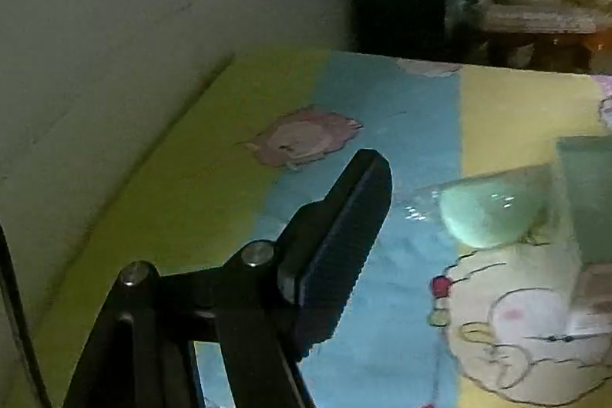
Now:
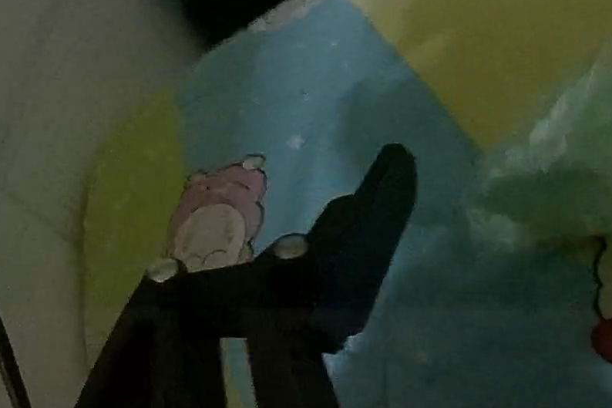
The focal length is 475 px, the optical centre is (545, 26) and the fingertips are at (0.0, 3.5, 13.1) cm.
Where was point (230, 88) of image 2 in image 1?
[362, 80]
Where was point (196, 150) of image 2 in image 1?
[322, 95]
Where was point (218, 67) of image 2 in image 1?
[361, 64]
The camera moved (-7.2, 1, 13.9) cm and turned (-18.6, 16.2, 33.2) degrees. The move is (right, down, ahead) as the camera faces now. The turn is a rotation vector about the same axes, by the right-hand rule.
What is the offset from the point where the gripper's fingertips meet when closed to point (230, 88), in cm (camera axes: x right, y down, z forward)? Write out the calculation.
Match in image 1: (362, 80)
Lens distortion: too large to triangulate
Depth ≈ 20.7 cm
Right of the camera ≈ -16.5 cm
Down from the camera ≈ 3.2 cm
From the fingertips = (right, down, depth) - fingertips = (-16.5, 3.2, 20.7) - (0.0, 3.5, 13.1) = (-16.5, -0.3, 7.6) cm
Between the fingers? no
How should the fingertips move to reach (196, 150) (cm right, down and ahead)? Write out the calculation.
Match in image 1: (322, 95)
Lens distortion: too large to triangulate
Depth ≈ 18.0 cm
Right of the camera ≈ -17.1 cm
Down from the camera ≈ 6.1 cm
From the fingertips = (right, down, depth) - fingertips = (-17.1, 6.1, 18.0) - (0.0, 3.5, 13.1) = (-17.1, 2.6, 4.9) cm
Between the fingers? no
